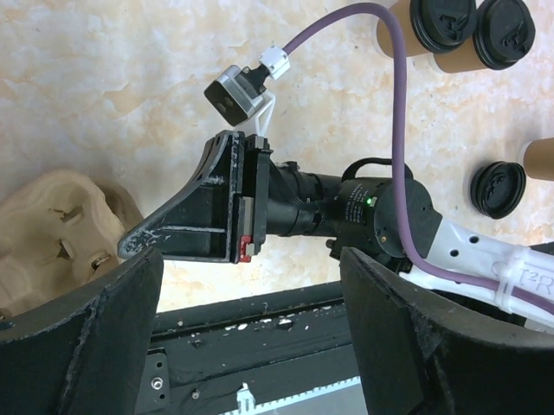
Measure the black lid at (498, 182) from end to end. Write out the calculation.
True size: about 9.2 cm
Opposite edges: (495, 219), (500, 162)
Apparent size = sqrt((500 - 495)^2 + (219 - 162)^2) = 57 px
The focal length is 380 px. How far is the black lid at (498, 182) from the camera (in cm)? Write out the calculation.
Distance = focal length * true size / apparent size = 380 * 9.2 / 57 = 61.3 cm
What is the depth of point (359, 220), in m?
0.269
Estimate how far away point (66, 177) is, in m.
0.281
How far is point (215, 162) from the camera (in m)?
0.281
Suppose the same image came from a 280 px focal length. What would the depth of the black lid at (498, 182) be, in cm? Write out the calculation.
Distance = focal length * true size / apparent size = 280 * 9.2 / 57 = 45.2 cm
